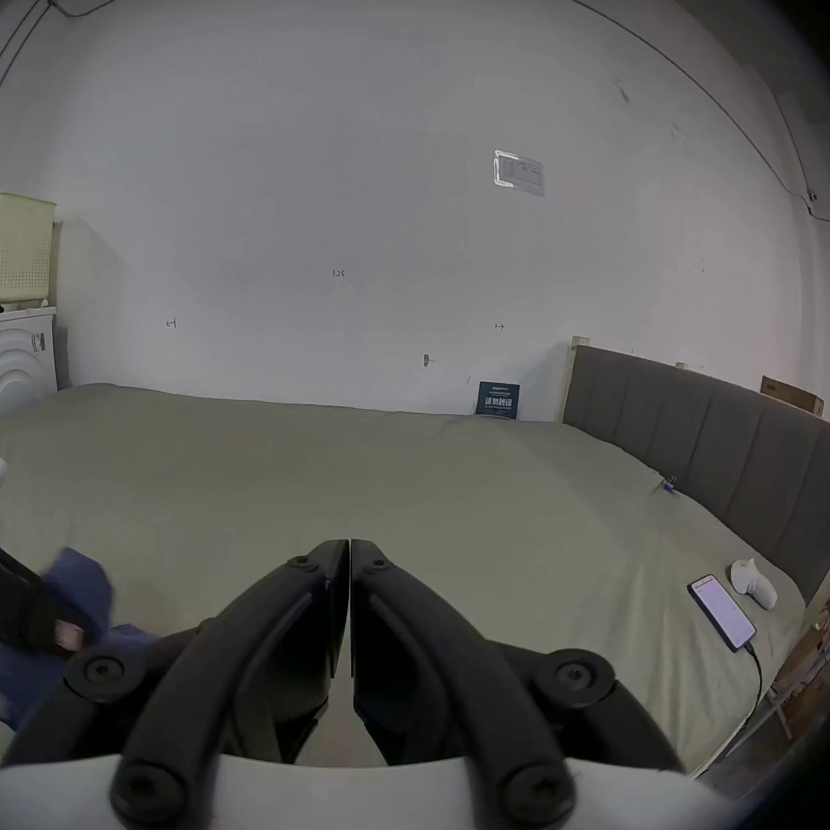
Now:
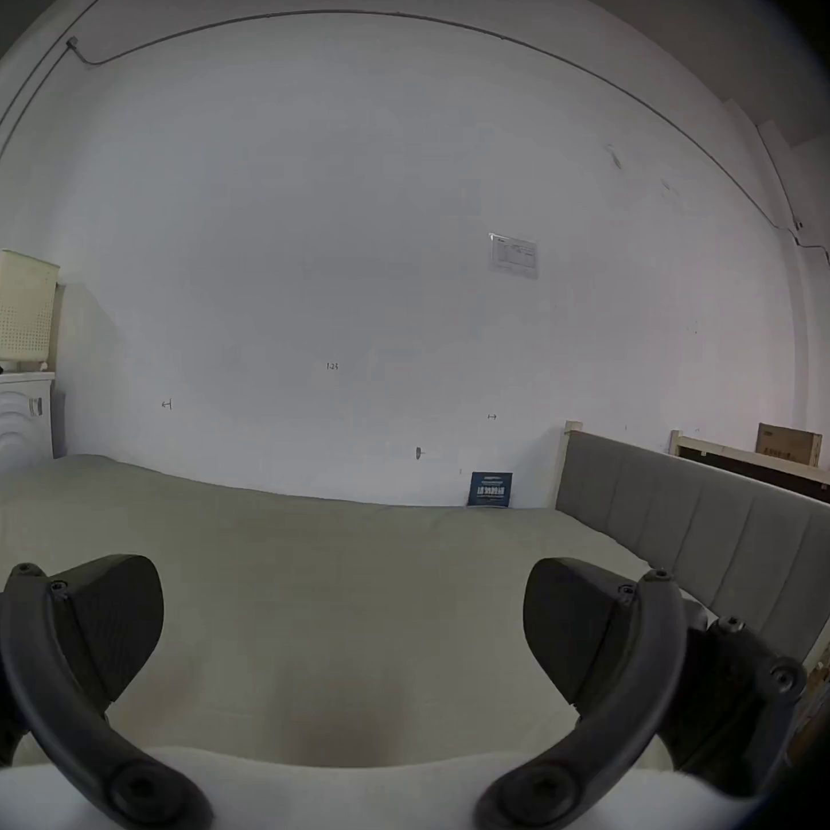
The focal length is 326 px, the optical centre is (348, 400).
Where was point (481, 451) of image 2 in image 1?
[488, 361]
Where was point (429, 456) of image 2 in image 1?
[436, 363]
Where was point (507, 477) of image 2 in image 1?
[514, 389]
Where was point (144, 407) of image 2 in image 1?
[148, 329]
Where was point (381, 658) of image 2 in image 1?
[400, 539]
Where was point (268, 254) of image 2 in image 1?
[270, 169]
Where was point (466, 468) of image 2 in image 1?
[474, 378]
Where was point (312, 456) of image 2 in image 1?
[319, 365]
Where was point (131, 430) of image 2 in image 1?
[135, 354]
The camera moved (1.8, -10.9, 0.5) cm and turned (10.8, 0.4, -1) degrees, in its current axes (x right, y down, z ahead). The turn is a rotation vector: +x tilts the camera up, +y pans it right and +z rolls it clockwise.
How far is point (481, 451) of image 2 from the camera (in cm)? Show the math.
Match in image 1: (488, 361)
Lens distortion: too large to triangulate
Estimated depth ≈ 114.5 cm
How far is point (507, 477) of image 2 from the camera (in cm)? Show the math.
Match in image 1: (514, 389)
Lens distortion: too large to triangulate
Estimated depth ≈ 114.8 cm
